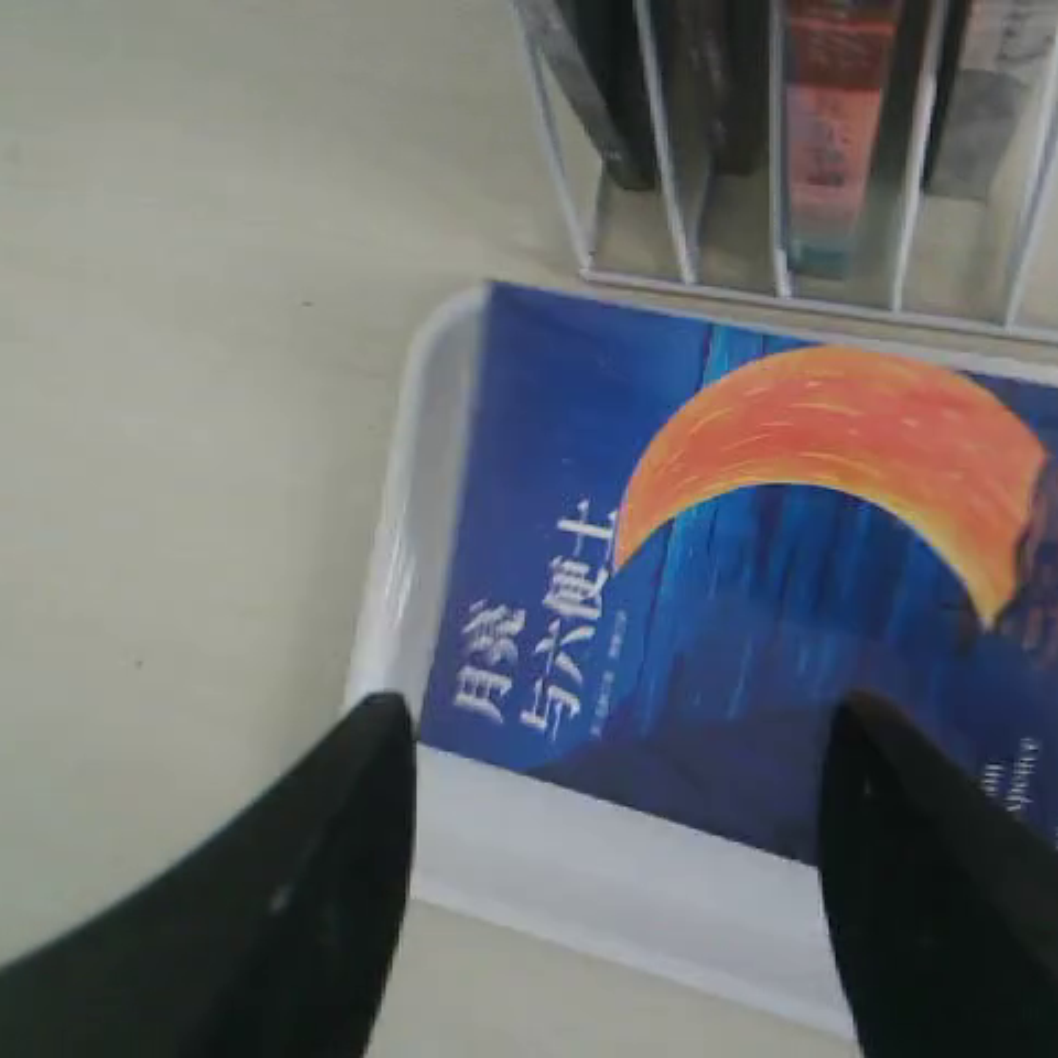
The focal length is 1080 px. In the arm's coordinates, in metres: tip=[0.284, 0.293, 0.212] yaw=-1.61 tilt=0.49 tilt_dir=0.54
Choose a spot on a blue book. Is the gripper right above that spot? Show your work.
Blue book: pixel (810, 574)
Going straight down, the gripper lands at: (808, 623)
Error right in the picture ≈ -0.001 m
Error up in the picture ≈ 0.015 m
Picture right, in the arm's axes = (cos(yaw), sin(yaw)) = (cos(-1.61), sin(-1.61)) = (-0.039, -0.999)
Picture up, in the arm's axes = (-sin(yaw), cos(yaw)) = (0.999, -0.039)
Move = error right * picture right + error up * picture up = -0.001 * (-0.039, -0.999) + 0.015 * (0.999, -0.039) = (0.015, 0.000) m
Goal = tip + move = (0.284, 0.293) + (0.015, 0.000) = (0.299, 0.293) m
Length of the move = sqrt(0.015^2 + 0.000^2) = 0.015 m
Lined up (within 0.02 m)? 0.015 < 0.02, so yes
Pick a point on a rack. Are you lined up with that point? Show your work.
Rack: pixel (854, 309)
Going straight down, the gripper lands at: (808, 623)
Error right in the picture ≈ 0.011 m
Error up in the picture ≈ 0.095 m
Picture right, in the arm's axes = (cos(yaw), sin(yaw)) = (cos(-1.61), sin(-1.61)) = (-0.039, -0.999)
Picture up, in the arm's axes = (-sin(yaw), cos(yaw)) = (0.999, -0.039)
Move = error right * picture right + error up * picture up = 0.011 * (-0.039, -0.999) + 0.095 * (0.999, -0.039) = (0.094, -0.015) m
Goal = tip + move = (0.284, 0.293) + (0.094, -0.015) = (0.378, 0.278) m
Length of the move = sqrt(0.094^2 + (-0.015)^2) = 0.095 m
Lined up (within 0.02 m)? 0.095 >= 0.02, so no
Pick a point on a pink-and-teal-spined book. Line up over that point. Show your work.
Pink-and-teal-spined book: pixel (836, 113)
Going straight down, the gripper lands at: (808, 623)
Error right in the picture ≈ 0.015 m
Error up in the picture ≈ 0.105 m
Picture right, in the arm's axes = (cos(yaw), sin(yaw)) = (cos(-1.61), sin(-1.61)) = (-0.039, -0.999)
Picture up, in the arm's axes = (-sin(yaw), cos(yaw)) = (0.999, -0.039)
Move = error right * picture right + error up * picture up = 0.015 * (-0.039, -0.999) + 0.105 * (0.999, -0.039) = (0.104, -0.019) m
Goal = tip + move = (0.284, 0.293) + (0.104, -0.019) = (0.388, 0.274) m
Length of the move = sqrt(0.104^2 + (-0.019)^2) = 0.106 m
Lined up to begin with (within 0.02 m)? 0.106 >= 0.02, so no
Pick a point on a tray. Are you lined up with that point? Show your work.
Tray: pixel (569, 871)
Going straight down, the gripper lands at: (808, 623)
Error right in the picture ≈ -0.074 m
Error up in the picture ≈ -0.079 m
Picture right, in the arm's axes = (cos(yaw), sin(yaw)) = (cos(-1.61), sin(-1.61)) = (-0.039, -0.999)
Picture up, in the arm's axes = (-sin(yaw), cos(yaw)) = (0.999, -0.039)
Move = error right * picture right + error up * picture up = -0.074 * (-0.039, -0.999) + (-0.079) * (0.999, -0.039) = (-0.076, 0.077) m
Goal = tip + move = (0.284, 0.293) + (-0.076, 0.077) = (0.208, 0.370) m
Length of the move = sqrt((-0.076)^2 + 0.077^2) = 0.108 m
Lined up (within 0.02 m)? 0.108 >= 0.02, so no
